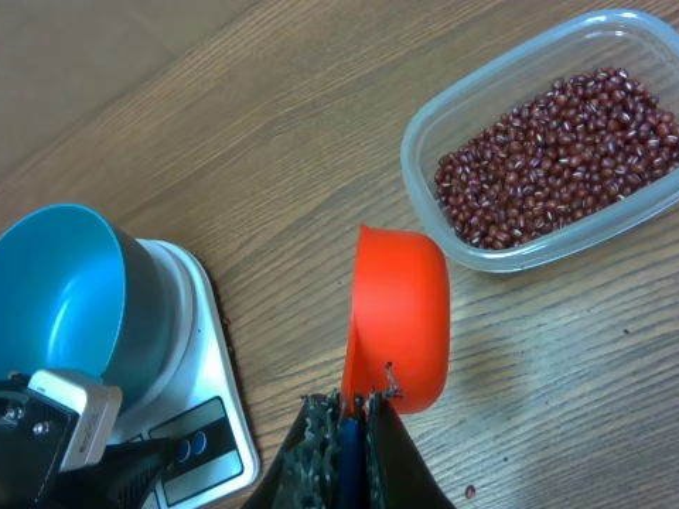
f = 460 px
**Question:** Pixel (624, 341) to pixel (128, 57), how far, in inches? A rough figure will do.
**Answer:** 21

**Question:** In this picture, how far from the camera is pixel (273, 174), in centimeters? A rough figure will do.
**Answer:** 40

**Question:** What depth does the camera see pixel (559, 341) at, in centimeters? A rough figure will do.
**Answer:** 27

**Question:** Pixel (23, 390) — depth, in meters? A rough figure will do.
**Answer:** 0.23

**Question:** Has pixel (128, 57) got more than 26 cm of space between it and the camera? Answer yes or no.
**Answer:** Yes

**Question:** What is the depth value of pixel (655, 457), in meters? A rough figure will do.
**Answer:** 0.24

